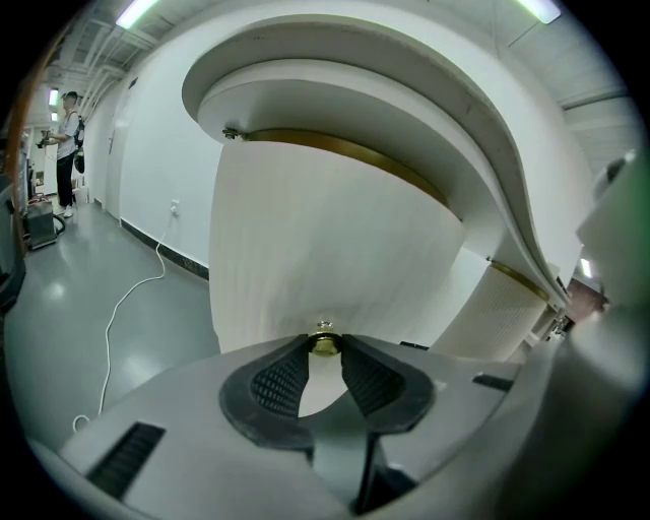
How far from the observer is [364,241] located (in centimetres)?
9.8

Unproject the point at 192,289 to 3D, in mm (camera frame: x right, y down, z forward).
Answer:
(-868, 202, 812)

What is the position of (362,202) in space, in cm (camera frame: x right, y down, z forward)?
(2.3, -3.5, 9.1)

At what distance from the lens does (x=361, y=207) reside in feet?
0.30

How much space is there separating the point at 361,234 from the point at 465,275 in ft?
2.39

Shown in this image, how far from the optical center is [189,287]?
808mm

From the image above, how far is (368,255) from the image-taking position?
0.10 meters

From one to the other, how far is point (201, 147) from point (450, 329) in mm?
1559

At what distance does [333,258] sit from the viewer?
102 millimetres

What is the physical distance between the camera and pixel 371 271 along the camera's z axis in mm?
103

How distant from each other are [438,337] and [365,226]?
0.78m

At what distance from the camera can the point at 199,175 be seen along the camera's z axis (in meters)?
0.67

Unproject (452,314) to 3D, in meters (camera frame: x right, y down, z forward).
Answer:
(0.557, 0.241, 0.535)

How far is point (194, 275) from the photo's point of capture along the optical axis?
88.8 centimetres

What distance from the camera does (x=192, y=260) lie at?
84.7cm
